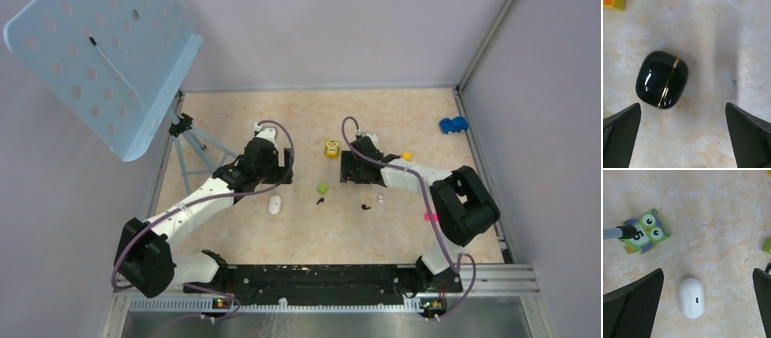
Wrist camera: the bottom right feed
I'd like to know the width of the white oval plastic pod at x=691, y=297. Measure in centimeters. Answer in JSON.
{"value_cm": 3.9}
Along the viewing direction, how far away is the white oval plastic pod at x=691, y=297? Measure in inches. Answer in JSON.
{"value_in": 9.6}
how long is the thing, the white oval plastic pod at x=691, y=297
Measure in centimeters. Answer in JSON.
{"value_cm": 6.6}
